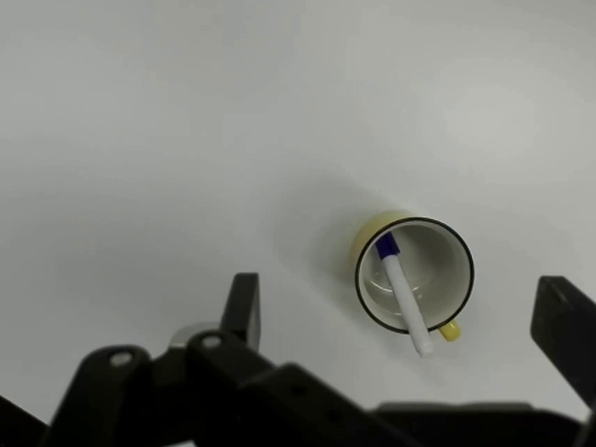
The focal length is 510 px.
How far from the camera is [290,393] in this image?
9.1cm

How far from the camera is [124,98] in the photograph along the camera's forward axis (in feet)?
1.538

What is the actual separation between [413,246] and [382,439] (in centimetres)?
41.1

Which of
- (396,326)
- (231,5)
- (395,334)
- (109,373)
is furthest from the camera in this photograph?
(395,334)

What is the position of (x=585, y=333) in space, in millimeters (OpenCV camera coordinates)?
(74, 28, 130)

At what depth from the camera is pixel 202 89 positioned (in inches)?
18.37

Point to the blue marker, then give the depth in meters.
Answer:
(405, 296), 0.419 meters

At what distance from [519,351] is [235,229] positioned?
30.7cm

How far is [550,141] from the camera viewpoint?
47.2 cm

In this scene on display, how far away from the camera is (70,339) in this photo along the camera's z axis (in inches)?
19.91

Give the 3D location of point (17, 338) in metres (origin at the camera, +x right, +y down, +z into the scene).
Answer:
(-0.277, 0.114, 0.507)

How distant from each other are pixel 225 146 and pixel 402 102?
0.545 ft

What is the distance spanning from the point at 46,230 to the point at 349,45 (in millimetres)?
331

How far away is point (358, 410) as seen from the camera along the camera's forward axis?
88 mm

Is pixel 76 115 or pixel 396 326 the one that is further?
pixel 76 115

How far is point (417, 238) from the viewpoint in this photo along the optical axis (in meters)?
0.470

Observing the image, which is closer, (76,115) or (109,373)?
(109,373)

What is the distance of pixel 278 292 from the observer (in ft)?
1.630
